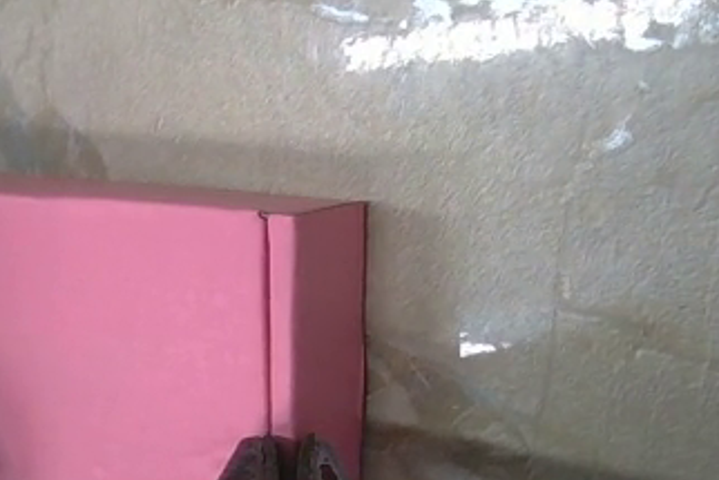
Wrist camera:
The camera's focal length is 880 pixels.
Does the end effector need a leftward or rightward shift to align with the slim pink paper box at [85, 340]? Left
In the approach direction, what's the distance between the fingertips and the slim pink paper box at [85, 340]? 2.9 cm
